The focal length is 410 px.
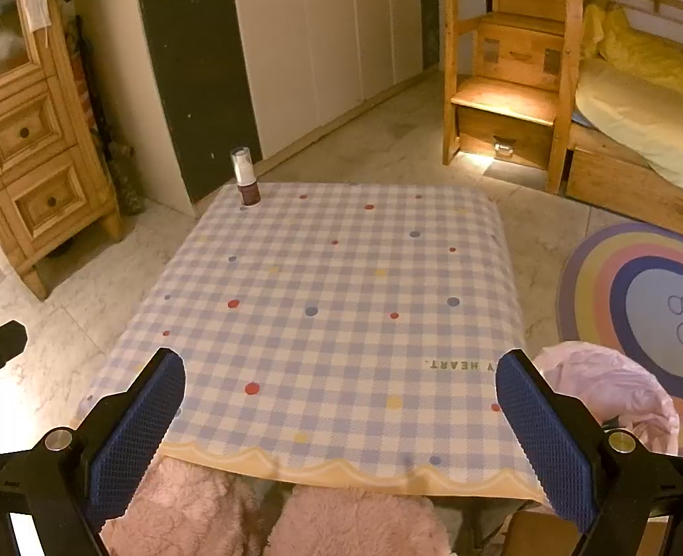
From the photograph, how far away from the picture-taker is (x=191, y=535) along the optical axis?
0.983 feet

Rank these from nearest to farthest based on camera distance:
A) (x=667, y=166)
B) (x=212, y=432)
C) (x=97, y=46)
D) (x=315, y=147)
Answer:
1. (x=212, y=432)
2. (x=667, y=166)
3. (x=97, y=46)
4. (x=315, y=147)

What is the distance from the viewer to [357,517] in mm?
293

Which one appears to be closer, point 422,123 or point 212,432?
point 212,432

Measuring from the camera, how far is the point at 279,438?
352mm

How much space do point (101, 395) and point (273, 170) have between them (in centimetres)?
141.1

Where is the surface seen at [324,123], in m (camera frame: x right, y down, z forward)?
(-0.082, -0.733, 1.847)

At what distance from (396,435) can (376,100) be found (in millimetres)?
2124

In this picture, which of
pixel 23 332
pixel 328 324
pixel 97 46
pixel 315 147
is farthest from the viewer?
pixel 315 147

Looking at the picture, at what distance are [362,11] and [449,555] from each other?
7.025ft

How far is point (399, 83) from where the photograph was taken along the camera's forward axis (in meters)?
2.290

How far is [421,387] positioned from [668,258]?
1.221 m

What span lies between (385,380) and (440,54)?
288.9 cm

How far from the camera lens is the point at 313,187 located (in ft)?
2.243

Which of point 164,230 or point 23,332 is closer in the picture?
point 23,332

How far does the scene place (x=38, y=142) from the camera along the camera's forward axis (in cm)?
95.3

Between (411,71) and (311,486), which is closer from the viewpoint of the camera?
(311,486)

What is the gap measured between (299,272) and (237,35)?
1.149 m

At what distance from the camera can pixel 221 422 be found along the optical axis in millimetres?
368

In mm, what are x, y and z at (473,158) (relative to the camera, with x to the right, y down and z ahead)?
(562, -495, 1611)

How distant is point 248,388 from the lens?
398 millimetres

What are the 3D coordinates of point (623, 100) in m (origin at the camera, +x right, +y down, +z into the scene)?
(1.011, -0.605, 1.096)

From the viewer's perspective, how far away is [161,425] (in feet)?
0.312
